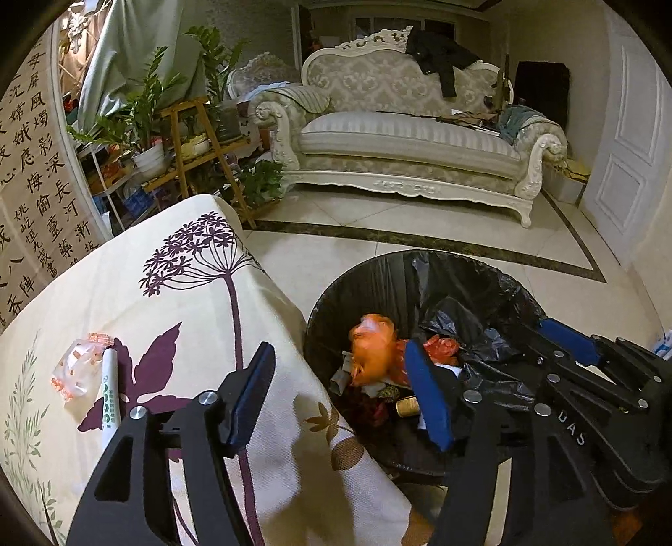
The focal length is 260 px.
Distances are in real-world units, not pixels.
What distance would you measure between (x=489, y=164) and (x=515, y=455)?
4.771 feet

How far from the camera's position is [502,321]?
0.932 feet

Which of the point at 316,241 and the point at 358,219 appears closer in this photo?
the point at 316,241

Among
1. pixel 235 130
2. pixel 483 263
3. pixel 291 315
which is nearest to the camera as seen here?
pixel 291 315

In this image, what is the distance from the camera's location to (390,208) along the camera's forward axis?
1.424 metres

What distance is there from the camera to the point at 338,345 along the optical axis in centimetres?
28.8

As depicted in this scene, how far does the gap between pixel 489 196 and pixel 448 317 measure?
131.6cm

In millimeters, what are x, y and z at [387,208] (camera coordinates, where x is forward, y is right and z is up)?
(1426, 275, 421)

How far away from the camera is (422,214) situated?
1381 mm

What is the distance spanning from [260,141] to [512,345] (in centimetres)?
275.9

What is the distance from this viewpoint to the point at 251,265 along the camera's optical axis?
0.686 ft

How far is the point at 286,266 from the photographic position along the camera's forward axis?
1.133 m

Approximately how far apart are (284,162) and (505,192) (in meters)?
1.328

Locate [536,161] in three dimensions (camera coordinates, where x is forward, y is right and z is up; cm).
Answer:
(101.0, 111.4, 68.2)

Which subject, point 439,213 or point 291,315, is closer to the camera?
point 291,315

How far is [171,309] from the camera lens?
0.171 m

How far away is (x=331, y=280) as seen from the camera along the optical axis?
3.492ft

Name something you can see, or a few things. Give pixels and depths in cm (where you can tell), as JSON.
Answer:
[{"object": "orange plastic bag", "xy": [372, 351], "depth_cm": 26.7}, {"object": "white door", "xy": [630, 139]}, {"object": "plant rack", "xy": [189, 139], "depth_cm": 86.9}, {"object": "sofa", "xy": [403, 139], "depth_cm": 115.2}, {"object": "white tube", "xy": [110, 391]}]
